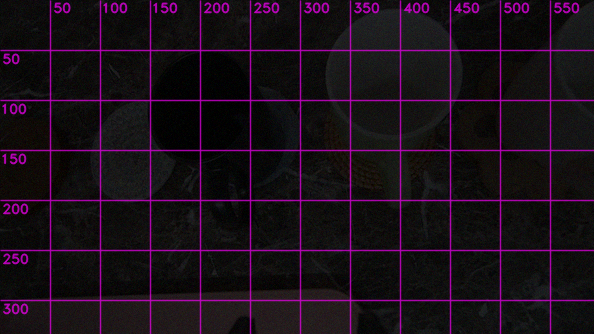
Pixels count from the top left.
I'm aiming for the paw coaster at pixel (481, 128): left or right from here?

For the paw coaster at pixel (481, 128), it's right.

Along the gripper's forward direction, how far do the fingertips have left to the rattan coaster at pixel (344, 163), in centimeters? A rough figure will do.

The rattan coaster at pixel (344, 163): 19 cm.

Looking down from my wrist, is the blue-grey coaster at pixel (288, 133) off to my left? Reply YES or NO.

YES.

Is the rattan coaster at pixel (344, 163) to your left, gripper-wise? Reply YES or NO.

NO.

